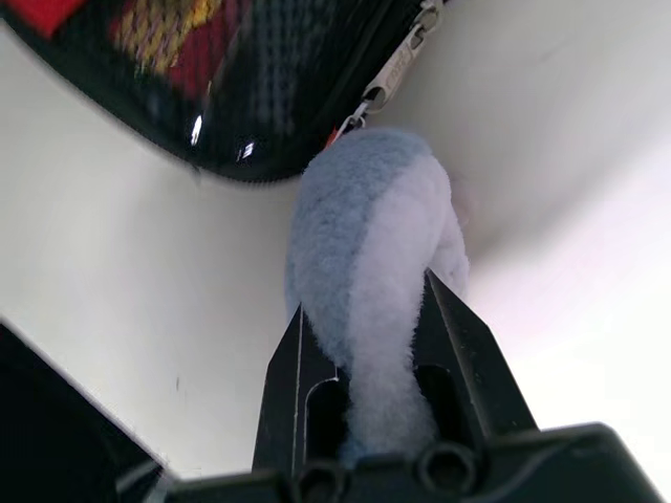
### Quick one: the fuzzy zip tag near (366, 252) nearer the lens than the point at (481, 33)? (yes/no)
Yes

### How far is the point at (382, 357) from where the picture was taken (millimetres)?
Looks like 63 mm.

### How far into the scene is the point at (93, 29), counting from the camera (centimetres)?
About 12 cm.

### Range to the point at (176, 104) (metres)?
I'd say 0.12 m.

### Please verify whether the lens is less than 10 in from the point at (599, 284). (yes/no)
Yes

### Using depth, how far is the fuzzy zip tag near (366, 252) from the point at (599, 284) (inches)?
Around 4 in, point to point.

